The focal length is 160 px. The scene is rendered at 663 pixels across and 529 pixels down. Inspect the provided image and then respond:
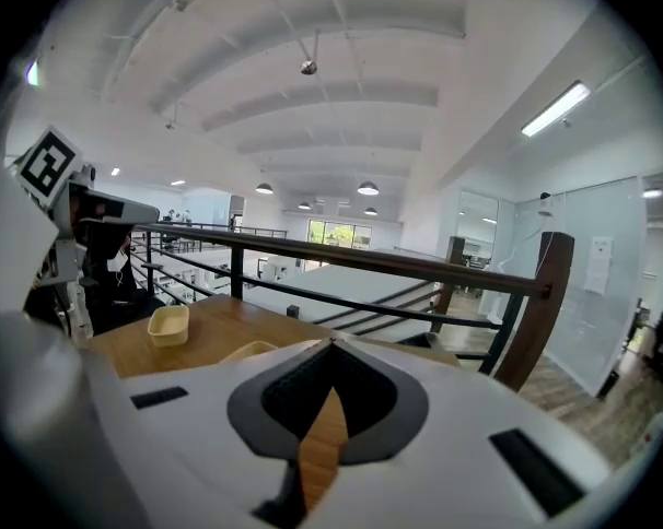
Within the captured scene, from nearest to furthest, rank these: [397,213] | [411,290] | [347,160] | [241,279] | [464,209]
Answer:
[241,279] < [411,290] < [464,209] < [347,160] < [397,213]

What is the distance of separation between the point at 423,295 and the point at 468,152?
1.745 m

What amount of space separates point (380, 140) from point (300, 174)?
119.80 inches

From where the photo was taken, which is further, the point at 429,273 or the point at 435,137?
the point at 435,137

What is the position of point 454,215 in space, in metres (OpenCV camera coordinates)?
(2.239, -0.879, 2.506)

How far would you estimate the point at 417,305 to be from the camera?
1.981 m

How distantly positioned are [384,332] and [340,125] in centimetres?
423.4

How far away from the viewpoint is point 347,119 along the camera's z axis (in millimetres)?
2831

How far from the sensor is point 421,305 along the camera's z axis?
1966mm

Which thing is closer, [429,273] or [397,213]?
[429,273]

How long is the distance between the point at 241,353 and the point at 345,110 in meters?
4.041

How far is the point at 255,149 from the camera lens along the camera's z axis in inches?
165.69

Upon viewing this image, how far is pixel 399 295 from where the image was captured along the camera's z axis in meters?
2.019

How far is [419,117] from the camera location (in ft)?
7.610

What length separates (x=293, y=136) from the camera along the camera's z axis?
141.54 inches

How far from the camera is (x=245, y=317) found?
54.9 cm

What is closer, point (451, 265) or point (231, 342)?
point (231, 342)

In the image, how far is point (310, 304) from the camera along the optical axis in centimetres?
241.3

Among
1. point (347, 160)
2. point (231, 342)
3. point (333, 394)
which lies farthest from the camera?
point (347, 160)

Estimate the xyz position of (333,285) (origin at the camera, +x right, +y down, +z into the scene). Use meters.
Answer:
(0.023, 0.298, 2.284)

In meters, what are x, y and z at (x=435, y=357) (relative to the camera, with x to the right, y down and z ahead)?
(0.335, 0.304, 0.437)

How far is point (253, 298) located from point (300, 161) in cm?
438.2

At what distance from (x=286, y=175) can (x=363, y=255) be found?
595.7cm
